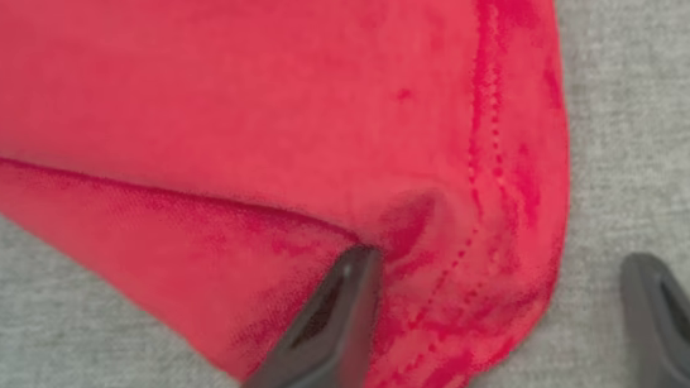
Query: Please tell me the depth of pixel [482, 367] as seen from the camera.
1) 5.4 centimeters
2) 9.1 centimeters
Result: 2) 9.1 centimeters
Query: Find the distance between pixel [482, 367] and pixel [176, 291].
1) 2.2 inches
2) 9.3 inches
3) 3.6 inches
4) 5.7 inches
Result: 1) 2.2 inches
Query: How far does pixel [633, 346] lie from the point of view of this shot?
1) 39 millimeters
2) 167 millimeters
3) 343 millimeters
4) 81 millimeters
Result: 4) 81 millimeters
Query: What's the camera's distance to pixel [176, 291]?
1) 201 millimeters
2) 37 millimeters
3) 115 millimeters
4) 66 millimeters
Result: 3) 115 millimeters
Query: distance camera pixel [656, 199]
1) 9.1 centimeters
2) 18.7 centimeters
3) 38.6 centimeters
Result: 1) 9.1 centimeters
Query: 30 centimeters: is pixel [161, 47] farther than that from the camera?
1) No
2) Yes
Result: 1) No
